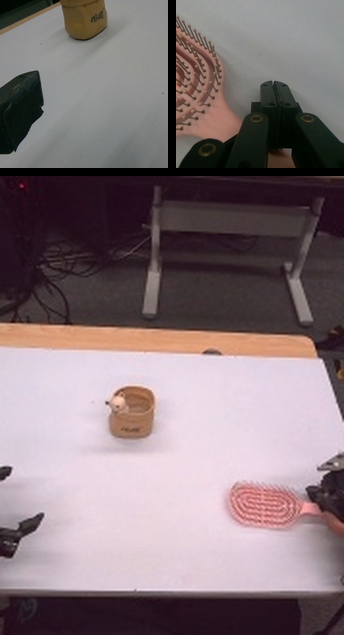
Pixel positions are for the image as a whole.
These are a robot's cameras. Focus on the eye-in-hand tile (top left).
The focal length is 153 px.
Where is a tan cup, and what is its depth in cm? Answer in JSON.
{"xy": [84, 17], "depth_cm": 25.4}
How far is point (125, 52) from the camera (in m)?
0.24
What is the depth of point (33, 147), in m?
0.15
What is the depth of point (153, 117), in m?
0.15
